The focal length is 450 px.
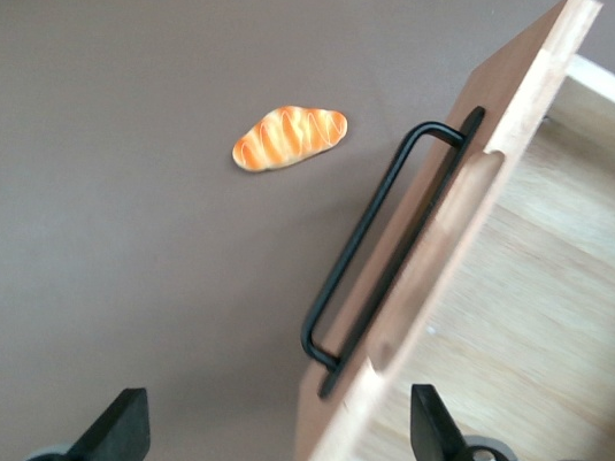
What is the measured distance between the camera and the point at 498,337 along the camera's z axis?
12.65 inches

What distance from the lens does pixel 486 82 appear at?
0.272m

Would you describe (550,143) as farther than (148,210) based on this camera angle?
No

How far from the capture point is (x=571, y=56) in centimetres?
19.8

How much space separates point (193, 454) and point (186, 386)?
0.087m

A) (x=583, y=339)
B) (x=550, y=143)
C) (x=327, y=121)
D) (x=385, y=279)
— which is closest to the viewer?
(x=385, y=279)

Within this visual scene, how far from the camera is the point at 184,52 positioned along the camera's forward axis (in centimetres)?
52.0

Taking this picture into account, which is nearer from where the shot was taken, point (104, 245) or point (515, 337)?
point (515, 337)

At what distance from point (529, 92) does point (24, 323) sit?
0.589 meters

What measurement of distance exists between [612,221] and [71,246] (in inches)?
21.61

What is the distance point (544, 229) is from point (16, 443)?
63.9cm

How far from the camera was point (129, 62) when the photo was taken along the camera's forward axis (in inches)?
20.53

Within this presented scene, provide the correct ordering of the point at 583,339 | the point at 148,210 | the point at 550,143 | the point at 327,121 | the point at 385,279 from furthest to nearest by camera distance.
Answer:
the point at 148,210
the point at 327,121
the point at 583,339
the point at 550,143
the point at 385,279

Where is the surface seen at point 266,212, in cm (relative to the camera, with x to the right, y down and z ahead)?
(-4.9, -2.2, 52.9)

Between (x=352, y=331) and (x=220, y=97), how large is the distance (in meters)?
0.374

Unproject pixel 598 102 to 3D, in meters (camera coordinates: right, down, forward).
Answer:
(0.168, -0.074, 0.255)

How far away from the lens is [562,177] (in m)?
0.311

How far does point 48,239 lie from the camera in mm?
535

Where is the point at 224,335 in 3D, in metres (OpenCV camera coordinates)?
(-0.100, 0.127, 0.540)

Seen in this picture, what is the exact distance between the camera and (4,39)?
52.3cm

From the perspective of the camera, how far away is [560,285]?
0.323 metres

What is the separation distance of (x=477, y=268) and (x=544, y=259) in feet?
0.167

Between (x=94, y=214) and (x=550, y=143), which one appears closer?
(x=550, y=143)
